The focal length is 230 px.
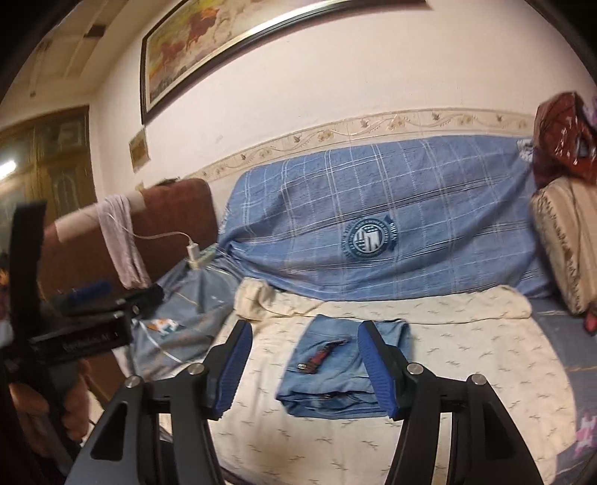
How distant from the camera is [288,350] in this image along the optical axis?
19.31 inches

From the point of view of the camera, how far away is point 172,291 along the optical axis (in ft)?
2.07

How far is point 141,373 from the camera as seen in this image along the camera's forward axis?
1.283 ft

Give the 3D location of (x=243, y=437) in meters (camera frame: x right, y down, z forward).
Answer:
(-0.100, 0.293, 0.294)

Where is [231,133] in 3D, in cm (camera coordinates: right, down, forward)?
(-36.8, -67.2, 101.4)

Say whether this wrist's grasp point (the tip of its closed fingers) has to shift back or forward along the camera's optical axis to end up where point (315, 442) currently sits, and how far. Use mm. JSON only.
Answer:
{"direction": "forward", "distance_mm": 140}

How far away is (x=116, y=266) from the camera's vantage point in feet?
2.24

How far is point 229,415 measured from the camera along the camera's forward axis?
33.9 centimetres

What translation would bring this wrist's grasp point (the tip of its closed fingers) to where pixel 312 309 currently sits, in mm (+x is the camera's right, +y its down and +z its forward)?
(26, 95, 501)

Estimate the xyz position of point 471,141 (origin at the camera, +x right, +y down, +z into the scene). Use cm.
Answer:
(51.1, -36.5, 47.9)

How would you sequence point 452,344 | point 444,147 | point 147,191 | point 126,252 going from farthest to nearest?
point 147,191 > point 126,252 > point 444,147 > point 452,344

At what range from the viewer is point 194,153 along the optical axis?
3.765 feet

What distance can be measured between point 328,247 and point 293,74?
83.5cm

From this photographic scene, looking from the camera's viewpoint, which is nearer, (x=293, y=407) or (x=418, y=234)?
(x=293, y=407)

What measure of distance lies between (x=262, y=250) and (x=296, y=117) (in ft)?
2.05

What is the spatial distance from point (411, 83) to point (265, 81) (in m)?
0.67

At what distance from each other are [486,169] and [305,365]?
0.68m

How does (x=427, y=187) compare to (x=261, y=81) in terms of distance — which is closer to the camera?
(x=427, y=187)

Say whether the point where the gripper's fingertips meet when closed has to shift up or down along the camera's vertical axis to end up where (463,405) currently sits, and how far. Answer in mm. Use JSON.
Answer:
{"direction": "down", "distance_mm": 17}

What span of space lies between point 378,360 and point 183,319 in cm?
56.0

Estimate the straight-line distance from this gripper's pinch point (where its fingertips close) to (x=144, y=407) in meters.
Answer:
0.10

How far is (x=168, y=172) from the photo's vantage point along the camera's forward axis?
1289 millimetres

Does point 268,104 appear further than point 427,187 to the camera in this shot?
Yes

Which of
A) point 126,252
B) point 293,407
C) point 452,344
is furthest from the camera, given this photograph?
point 126,252

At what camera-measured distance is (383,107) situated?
2.367 ft

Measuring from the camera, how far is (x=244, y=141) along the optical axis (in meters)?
1.00

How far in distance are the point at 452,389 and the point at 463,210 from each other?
0.60 meters
